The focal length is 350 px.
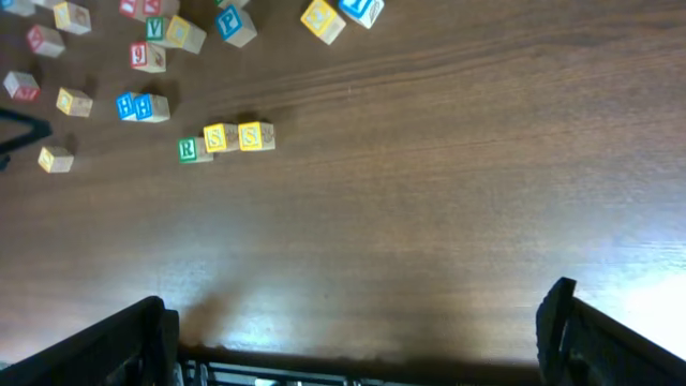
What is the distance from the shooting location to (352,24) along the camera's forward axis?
0.381 m

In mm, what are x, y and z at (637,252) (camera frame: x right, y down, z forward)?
(266, 54, 308)

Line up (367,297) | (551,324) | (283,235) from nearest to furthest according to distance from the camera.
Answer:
1. (551,324)
2. (367,297)
3. (283,235)

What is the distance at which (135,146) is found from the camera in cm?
51.8

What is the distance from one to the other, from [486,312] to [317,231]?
20.5 cm

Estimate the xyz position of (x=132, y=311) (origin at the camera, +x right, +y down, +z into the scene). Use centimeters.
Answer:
(-4.6, 2.7, 7.7)

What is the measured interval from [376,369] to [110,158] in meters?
0.497

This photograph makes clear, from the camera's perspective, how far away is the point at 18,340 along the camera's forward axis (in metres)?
0.685

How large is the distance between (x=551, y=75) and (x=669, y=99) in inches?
3.58

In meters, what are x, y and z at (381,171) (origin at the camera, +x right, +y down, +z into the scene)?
(0.045, -0.023, 0.386)

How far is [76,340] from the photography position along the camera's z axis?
6.5cm

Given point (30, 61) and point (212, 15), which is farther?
point (30, 61)

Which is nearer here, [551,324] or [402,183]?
[551,324]

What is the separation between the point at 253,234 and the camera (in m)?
0.457

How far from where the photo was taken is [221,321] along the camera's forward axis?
49.2 centimetres

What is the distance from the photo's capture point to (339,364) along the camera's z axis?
430mm

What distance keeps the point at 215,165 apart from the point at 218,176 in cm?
1.5

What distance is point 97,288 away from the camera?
1.918ft

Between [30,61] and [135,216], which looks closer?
[135,216]

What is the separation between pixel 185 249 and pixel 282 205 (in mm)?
178

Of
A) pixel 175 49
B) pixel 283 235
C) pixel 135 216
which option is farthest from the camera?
pixel 135 216

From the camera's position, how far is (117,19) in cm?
50.7

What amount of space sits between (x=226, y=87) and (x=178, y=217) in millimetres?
200
